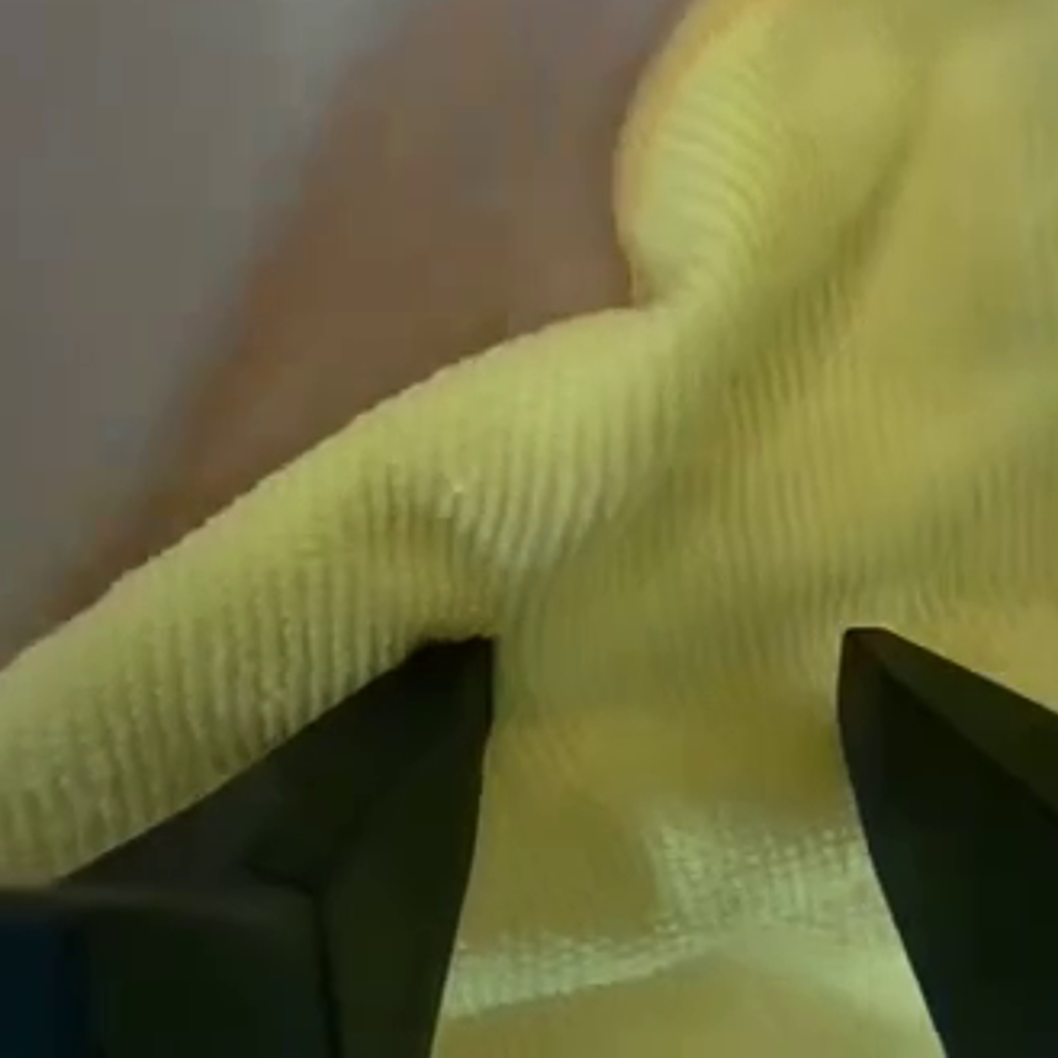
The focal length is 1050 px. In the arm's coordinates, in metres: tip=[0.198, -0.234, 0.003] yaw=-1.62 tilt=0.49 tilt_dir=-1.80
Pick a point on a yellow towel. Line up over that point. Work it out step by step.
Yellow towel: at (1043, 387)
Going straight down, the gripper lands at: (665, 671)
Gap right in the picture ≈ 0.046 m
Gap up in the picture ≈ 0.025 m
Picture right, in the arm's axes = (cos(yaw), sin(yaw)) = (cos(-1.62), sin(-1.62)) = (-0.049, -0.999)
Picture up, in the arm's axes = (-sin(yaw), cos(yaw)) = (0.999, -0.049)
Move = gap right * picture right + gap up * picture up = 0.046 * (-0.049, -0.999) + 0.025 * (0.999, -0.049) = (0.023, -0.047) m
Target = tip + move = (0.198, -0.234) + (0.023, -0.047) = (0.221, -0.281) m
Distance to move = sqrt(0.023^2 + (-0.047)^2) = 0.052 m
Lined up before moving (within 0.02 m)? 0.052 >= 0.02, so no
